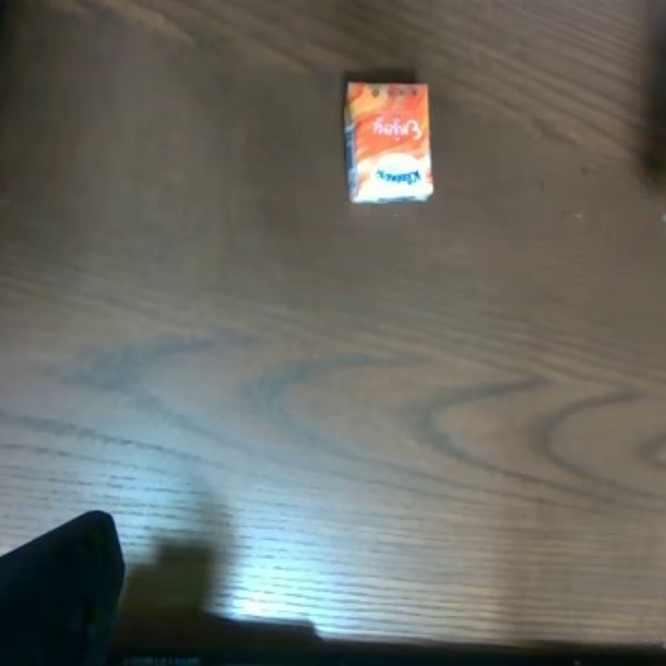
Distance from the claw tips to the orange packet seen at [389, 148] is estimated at 33.2 centimetres.
